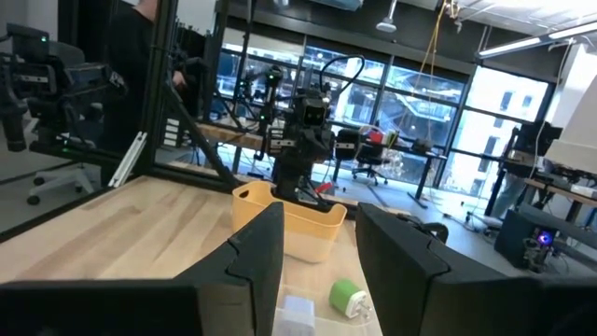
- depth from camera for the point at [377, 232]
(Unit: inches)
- 3.4 in
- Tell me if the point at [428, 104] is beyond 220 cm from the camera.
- Yes
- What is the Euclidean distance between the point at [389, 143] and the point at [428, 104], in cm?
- 87.5 cm
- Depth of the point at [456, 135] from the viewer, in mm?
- 4277 mm
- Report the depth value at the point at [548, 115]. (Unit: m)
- 4.145 m
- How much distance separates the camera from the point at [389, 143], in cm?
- 400.5 cm
